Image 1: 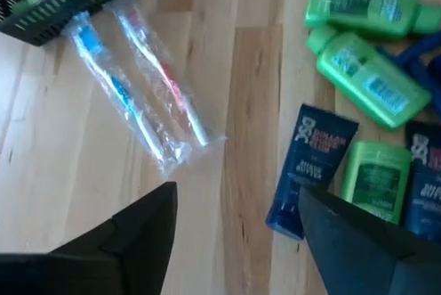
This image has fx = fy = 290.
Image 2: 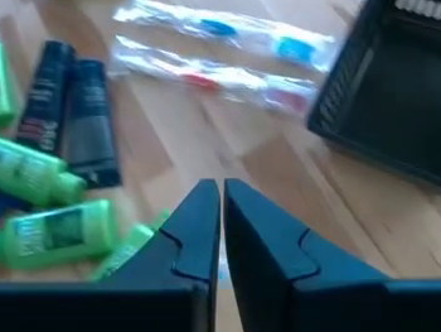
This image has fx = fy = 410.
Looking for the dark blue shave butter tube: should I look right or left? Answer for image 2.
left
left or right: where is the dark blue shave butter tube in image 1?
right
